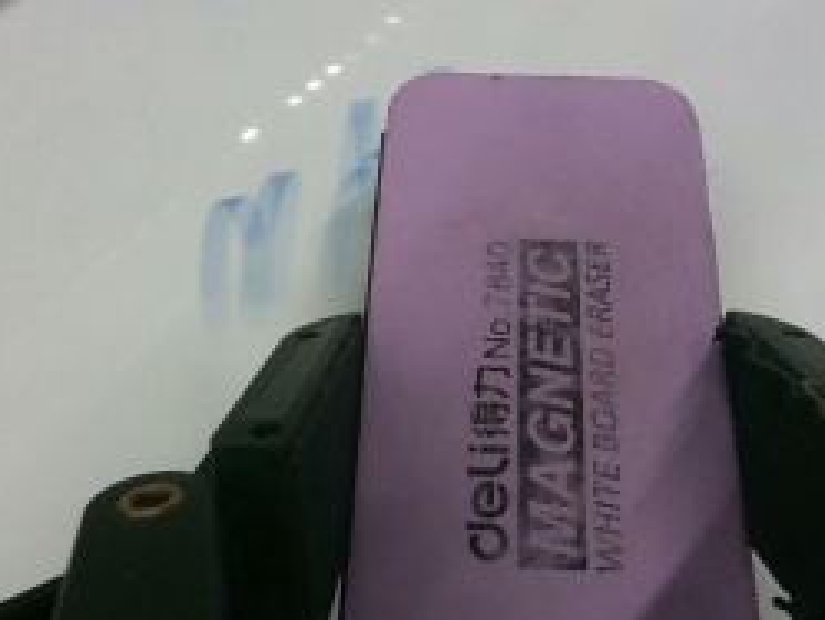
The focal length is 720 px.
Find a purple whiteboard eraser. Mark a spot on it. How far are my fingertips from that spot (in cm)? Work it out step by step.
Where the fingertips would meet: at (535, 393), depth: about 11.4 cm
Purple whiteboard eraser: at (548, 601), depth: about 7.7 cm
Ahead = object depth - fingertip depth = 7.7 - 11.4 = -3.7 cm
Right of the fingertips: about -0.2 cm
Down from the fingertips: about 2.0 cm
Distance = sqrt(ahead^2 + right^2 + down^2) = sqrt((-3.7)^2 + (-0.2)^2 + 2.0^2) = 4.2 cm
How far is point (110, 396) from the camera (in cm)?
13.7
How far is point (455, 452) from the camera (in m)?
0.08
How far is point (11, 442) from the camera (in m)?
0.14
